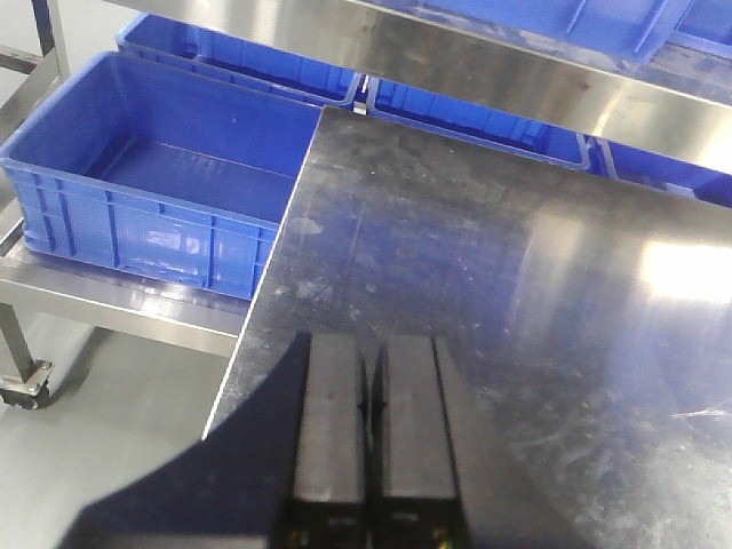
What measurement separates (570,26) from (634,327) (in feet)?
0.76

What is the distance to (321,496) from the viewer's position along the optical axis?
7.5 centimetres

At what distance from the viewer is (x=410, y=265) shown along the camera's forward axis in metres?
0.39

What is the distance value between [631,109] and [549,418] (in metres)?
0.26

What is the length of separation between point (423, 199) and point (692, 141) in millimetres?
225

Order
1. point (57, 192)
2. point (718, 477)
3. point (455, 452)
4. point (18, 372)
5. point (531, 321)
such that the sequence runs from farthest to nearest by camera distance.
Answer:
point (18, 372), point (57, 192), point (531, 321), point (718, 477), point (455, 452)

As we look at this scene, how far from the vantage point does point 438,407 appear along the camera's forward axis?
9.2 cm

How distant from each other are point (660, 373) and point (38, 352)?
1057 millimetres

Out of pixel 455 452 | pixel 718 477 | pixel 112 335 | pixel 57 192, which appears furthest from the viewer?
pixel 112 335

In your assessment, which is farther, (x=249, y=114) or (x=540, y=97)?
(x=249, y=114)

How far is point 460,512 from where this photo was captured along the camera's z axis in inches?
2.77

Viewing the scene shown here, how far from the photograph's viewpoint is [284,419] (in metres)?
0.09

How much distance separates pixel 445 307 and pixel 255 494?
12.25 inches

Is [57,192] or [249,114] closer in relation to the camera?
[57,192]

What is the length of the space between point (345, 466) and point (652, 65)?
0.48 meters

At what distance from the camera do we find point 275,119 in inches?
37.52

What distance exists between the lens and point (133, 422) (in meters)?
1.01

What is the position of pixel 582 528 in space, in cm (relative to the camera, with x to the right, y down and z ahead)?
(11.2, 13.7, 27.9)

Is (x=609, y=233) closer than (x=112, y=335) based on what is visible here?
Yes

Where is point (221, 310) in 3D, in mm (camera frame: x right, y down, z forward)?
(-182, 85, 781)

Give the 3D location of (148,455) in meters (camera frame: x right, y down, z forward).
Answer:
(-0.351, 0.355, 0.976)

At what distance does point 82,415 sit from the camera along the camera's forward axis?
1.00m

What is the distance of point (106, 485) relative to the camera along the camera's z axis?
0.94 metres
